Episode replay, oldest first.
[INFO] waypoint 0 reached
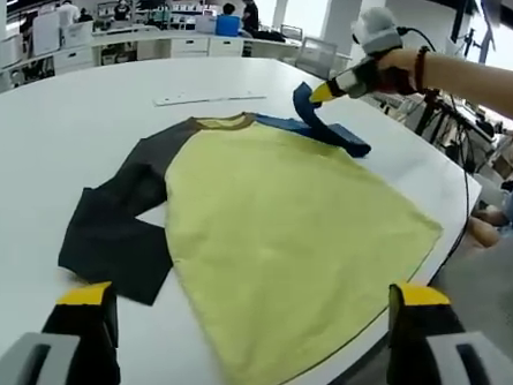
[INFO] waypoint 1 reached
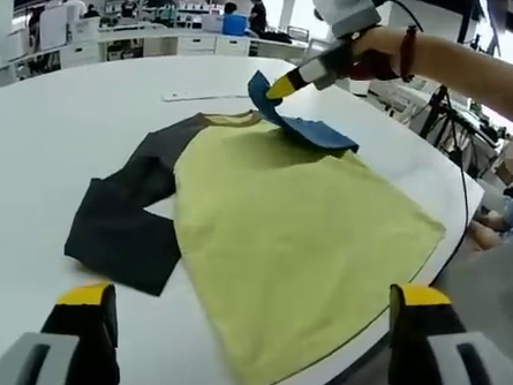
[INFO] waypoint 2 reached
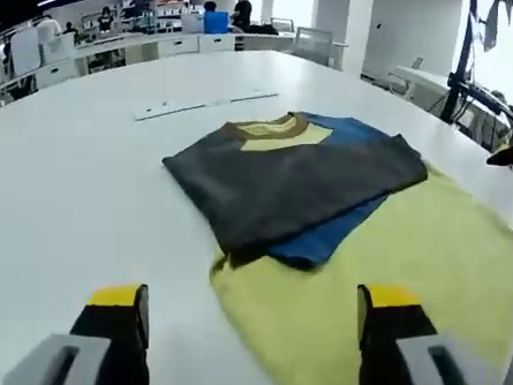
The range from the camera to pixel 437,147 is 38.9 centimeters.
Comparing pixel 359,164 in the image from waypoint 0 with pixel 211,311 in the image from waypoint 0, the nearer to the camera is pixel 211,311 in the image from waypoint 0.
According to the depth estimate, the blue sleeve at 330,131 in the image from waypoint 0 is 43.5 centimeters from the camera.
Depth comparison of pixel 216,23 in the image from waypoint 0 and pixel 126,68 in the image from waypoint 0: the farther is pixel 216,23 in the image from waypoint 0.
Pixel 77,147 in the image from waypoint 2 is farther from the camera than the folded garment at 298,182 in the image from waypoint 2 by 4.3 centimeters.
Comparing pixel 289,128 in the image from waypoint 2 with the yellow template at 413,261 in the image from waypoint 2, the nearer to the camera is the yellow template at 413,261 in the image from waypoint 2.
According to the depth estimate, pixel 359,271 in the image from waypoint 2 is 17.5 centimeters from the camera.
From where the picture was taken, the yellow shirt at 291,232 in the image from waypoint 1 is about 26.6 centimeters away.
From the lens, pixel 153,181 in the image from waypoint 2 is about 24.5 centimeters away.
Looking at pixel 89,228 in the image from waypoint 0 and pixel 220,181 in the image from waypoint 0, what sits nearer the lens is pixel 89,228 in the image from waypoint 0.
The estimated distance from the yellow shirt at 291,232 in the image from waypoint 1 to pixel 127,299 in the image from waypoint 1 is 18.1 centimeters.
